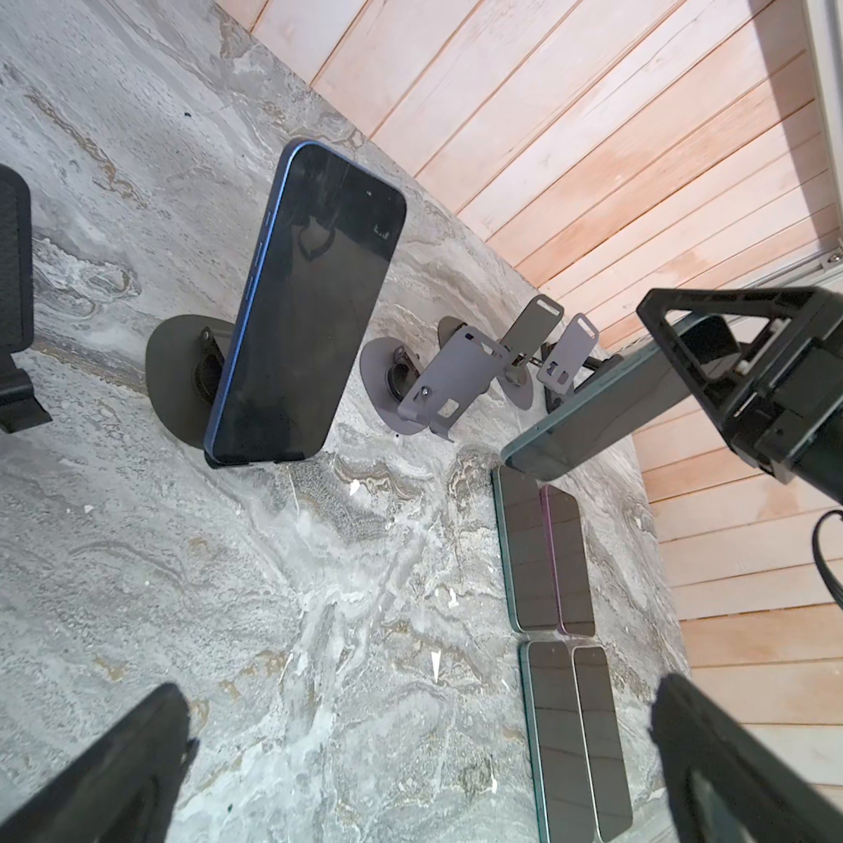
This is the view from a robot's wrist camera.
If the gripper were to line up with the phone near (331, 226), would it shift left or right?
Left.
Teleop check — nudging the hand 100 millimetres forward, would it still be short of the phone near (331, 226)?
Yep.
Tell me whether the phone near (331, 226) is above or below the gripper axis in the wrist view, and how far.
69 millimetres up.
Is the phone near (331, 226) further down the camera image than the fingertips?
Nope.
